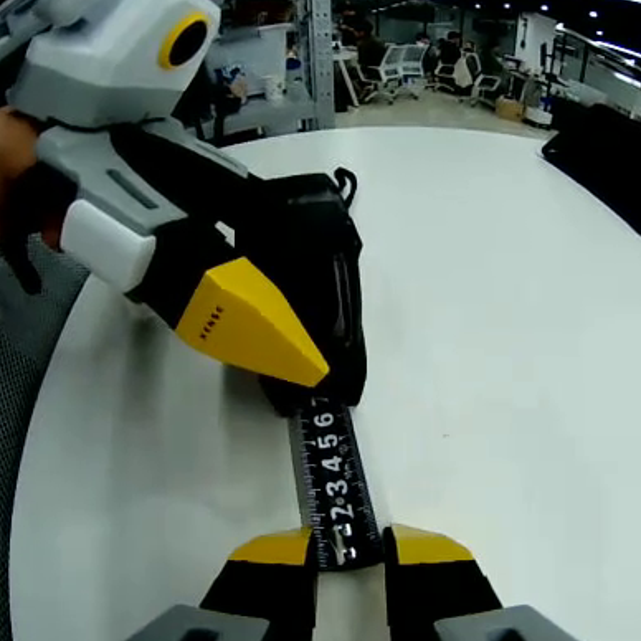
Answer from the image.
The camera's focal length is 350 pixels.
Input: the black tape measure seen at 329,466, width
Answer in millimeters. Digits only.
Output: 23
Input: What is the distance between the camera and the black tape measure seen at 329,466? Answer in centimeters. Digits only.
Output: 13
